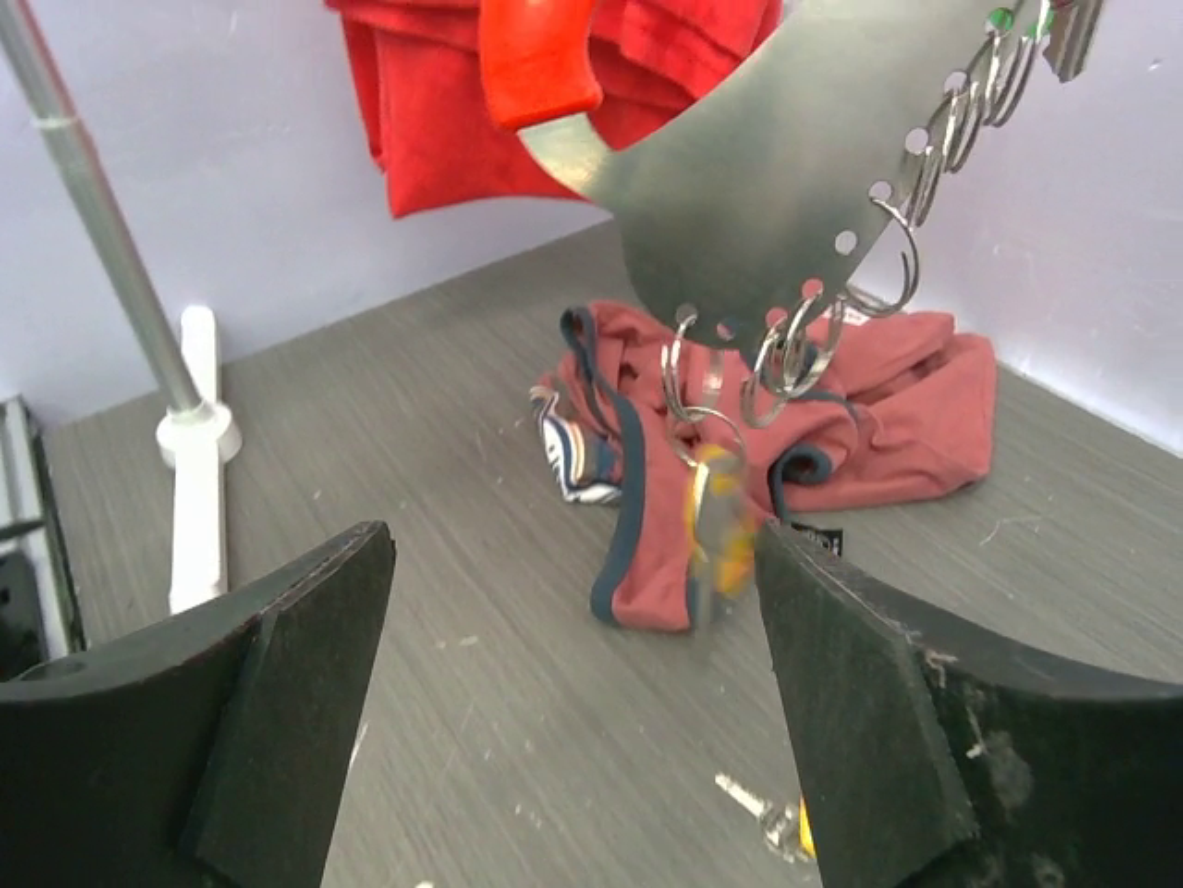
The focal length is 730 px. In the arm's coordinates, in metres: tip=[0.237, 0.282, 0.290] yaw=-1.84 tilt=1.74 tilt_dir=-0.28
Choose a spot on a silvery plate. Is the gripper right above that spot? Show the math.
Silvery plate: at (795, 165)
Where the gripper would land: below the image
Offset right in the image ≈ 0.042 m
Offset up in the image ≈ 0.030 m
Image right, in the arm's axes = (cos(yaw), sin(yaw)) = (cos(-1.84), sin(-1.84)) = (-0.266, -0.964)
Image up, in the arm's axes = (-sin(yaw), cos(yaw)) = (0.964, -0.266)
Move = offset right × image right + offset up × image up = 0.042 × (-0.266, -0.964) + 0.030 × (0.964, -0.266) = (0.018, -0.048) m
Goal = tip + move = (0.237, 0.282) + (0.018, -0.048) = (0.255, 0.234) m
Distance to move = √(0.018² + (-0.048)²) = 0.051 m
Lined up (within 0.02 m)? 0.051 ≥ 0.02, so no
